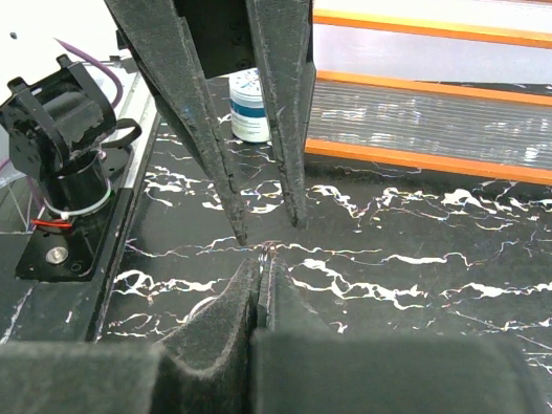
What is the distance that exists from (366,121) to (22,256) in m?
0.428

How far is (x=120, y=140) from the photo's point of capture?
51.2 cm

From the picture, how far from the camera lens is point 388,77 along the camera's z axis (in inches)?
27.17

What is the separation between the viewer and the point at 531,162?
546 millimetres

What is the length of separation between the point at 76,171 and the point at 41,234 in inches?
3.08

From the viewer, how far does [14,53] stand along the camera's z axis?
0.361 m

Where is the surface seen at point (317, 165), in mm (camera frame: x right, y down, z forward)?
(50, -50, 541)

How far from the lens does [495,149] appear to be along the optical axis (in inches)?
22.14

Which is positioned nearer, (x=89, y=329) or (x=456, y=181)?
(x=89, y=329)

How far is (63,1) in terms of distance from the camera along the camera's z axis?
25.45 inches

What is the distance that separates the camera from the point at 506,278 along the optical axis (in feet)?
1.393

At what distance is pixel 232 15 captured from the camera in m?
0.146

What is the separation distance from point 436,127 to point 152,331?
1.422ft

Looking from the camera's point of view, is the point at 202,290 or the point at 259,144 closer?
the point at 202,290

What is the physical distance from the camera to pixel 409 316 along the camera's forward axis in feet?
1.294

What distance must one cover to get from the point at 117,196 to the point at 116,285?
112 millimetres

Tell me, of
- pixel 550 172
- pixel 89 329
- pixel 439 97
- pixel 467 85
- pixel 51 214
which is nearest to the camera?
pixel 89 329

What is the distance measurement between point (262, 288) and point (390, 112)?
538mm

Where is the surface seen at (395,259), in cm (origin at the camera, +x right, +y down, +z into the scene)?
(11.6, 5.1, 43.9)

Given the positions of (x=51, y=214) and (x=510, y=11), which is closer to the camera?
(x=51, y=214)

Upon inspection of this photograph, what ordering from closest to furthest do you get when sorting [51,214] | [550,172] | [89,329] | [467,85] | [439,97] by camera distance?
[89,329]
[51,214]
[550,172]
[439,97]
[467,85]

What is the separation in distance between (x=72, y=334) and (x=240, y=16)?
327 mm

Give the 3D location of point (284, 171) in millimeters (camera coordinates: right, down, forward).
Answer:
(3, -12, 153)
